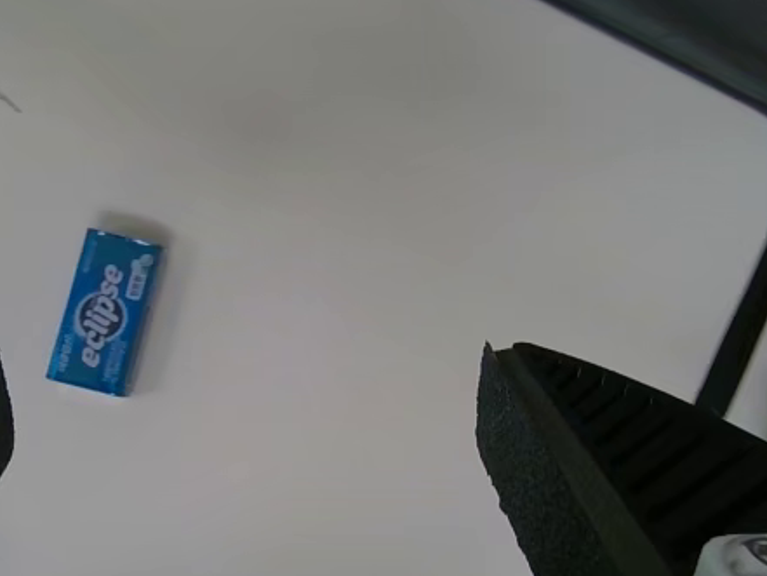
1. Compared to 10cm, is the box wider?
no
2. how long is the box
about 8cm
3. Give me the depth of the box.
about 33cm
